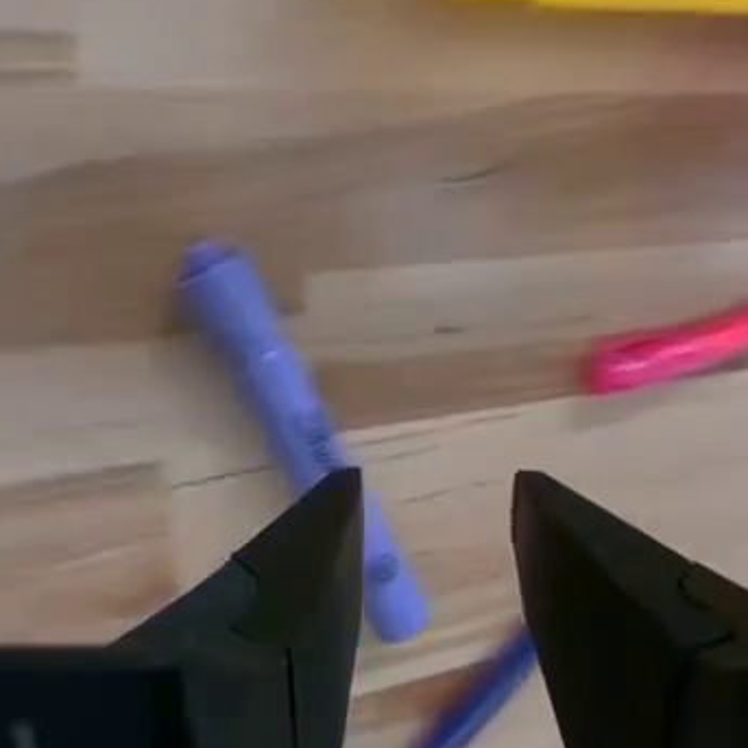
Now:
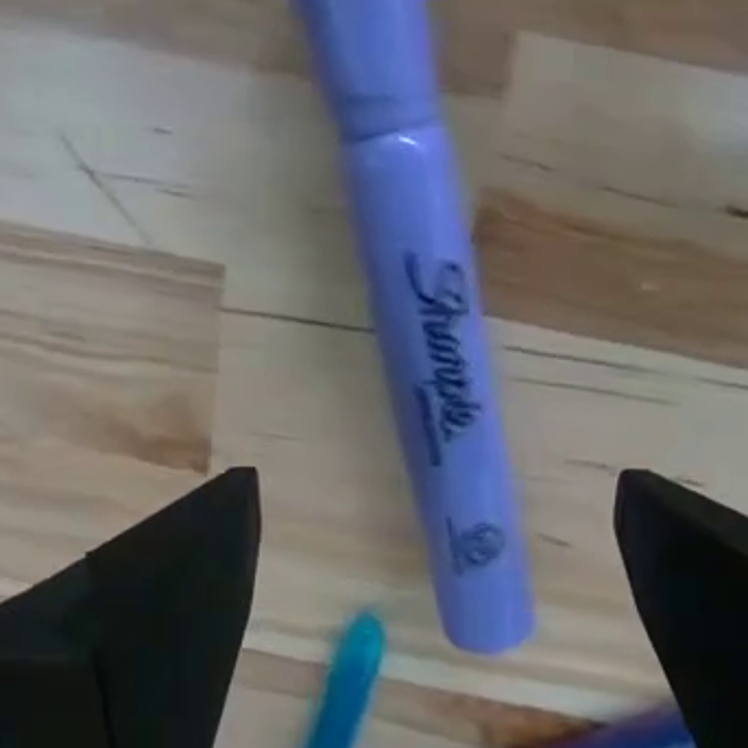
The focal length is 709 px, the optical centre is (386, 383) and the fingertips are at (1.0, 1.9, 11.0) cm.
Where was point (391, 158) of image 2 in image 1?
[269, 365]
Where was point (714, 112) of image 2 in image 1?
[420, 286]
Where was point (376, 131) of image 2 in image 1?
[259, 354]
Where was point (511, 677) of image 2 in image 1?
[423, 657]
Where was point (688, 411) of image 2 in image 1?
[469, 443]
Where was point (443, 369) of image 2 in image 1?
[330, 472]
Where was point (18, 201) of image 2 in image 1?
[1, 469]
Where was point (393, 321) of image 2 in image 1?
[292, 456]
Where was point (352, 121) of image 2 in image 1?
[243, 352]
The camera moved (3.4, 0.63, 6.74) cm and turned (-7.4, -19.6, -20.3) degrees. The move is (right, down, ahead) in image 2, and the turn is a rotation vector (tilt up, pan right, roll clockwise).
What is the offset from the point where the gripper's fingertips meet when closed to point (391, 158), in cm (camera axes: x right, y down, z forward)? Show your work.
Same point in image 1: (269, 365)
Lens distortion: small
With the camera's turn undone = (269, 365) rotated by (7.4, 19.6, 20.3) degrees = (540, 276)
Shift in x = 540 - 391 = 149 px
Pixels from centre = 540 - 386 = 154 px
Depth = (focal length * move right - pixels from centre * move ahead) / shift = (709 * 3.4 - 154 * 6.74) / 149 = (2410.6 - 1037.96) / 149 = 1372.64 / 149 = 9.2 cm
Right of the camera = (x - centre x) * depth / focal length = (391 - 386) * 9.2 / 709 = 0.1 cm
Down from the camera = (y - centre y) * depth / focal length = (158 - 383) * 9.2 / 709 = -2.9 cm
From the fingertips = (right, down, depth) - fingertips = (0.1, -2.9, 9.2) - (1.0, 1.9, 11.0) = (-0.9, -4.8, -1.8) cm
Is that point where the fingertips would close? no
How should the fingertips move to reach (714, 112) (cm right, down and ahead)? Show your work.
Same point in image 1: (420, 286)
Lens distortion: small
With the camera's turn undone = (420, 286) rotated by (7.4, 19.6, 20.3) degrees = (731, 245)
Shift in y = 245 - 112 = 133 px
Pixels from centre = 245 - 383 = -138 px
Depth = (focal length * move down - pixels from centre * move ahead) / shift = (709 * 0.63 - (-138) * 6.74) / 133 = (446.67 - (-930.12)) / 133 = 1376.79 / 133 = 10.4 cm
Right of the camera = (x - centre x) * depth / focal length = (714 - 386) * 10.4 / 709 = 4.8 cm
Down from the camera = (y - centre y) * depth / focal length = (112 - 383) * 10.4 / 709 = -4.0 cm
From the fingertips = (right, down, depth) - fingertips = (4.8, -4.0, 10.4) - (1.0, 1.9, 11.0) = (3.8, -5.9, -0.6) cm
Is that point where the fingertips would close? no
